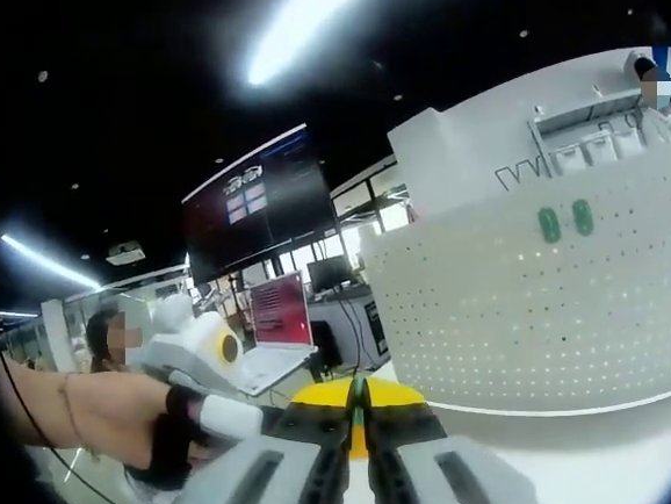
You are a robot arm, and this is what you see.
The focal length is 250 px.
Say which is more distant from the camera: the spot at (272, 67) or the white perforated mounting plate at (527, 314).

spot at (272, 67)

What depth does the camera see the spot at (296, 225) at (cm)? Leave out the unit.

67.4

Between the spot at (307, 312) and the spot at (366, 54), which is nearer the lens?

spot at (307, 312)

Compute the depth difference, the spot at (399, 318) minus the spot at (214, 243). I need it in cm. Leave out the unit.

-33.6

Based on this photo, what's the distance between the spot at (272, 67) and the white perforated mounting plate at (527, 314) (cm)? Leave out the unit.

203.1

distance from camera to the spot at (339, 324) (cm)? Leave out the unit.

261.2

